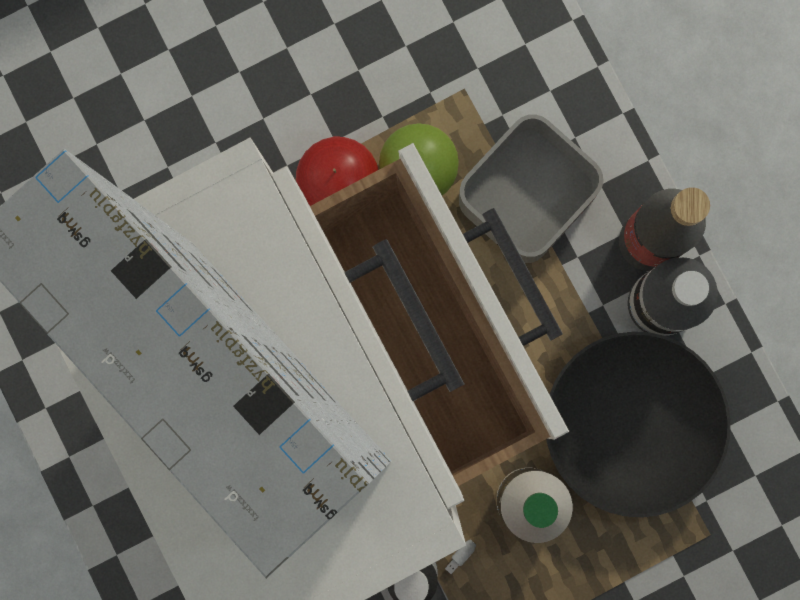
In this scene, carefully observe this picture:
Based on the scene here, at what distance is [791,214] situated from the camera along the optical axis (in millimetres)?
2241

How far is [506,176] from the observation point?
4.501 feet

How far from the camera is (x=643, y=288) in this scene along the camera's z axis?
4.144 ft

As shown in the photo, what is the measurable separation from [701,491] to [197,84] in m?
0.64

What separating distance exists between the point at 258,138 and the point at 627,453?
0.49 meters

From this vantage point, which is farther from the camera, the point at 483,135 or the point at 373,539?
the point at 483,135

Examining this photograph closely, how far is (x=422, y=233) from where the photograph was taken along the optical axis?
1.07 meters

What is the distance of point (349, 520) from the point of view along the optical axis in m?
0.82

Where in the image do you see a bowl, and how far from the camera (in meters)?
(639, 424), 1.346 meters

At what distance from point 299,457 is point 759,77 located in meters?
1.89

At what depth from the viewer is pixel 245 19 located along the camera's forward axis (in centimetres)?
139.8

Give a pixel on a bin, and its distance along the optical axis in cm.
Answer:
[532,185], 137.0 cm

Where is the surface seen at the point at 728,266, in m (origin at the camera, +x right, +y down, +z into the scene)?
(0.538, -0.055, 2.236)

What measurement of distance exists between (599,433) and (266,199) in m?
0.61

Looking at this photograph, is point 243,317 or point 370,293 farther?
point 370,293

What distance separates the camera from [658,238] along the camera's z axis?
3.977ft

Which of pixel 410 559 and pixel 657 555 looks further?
pixel 657 555

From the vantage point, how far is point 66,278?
0.54 metres

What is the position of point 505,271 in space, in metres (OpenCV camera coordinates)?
(0.106, -0.029, 1.367)
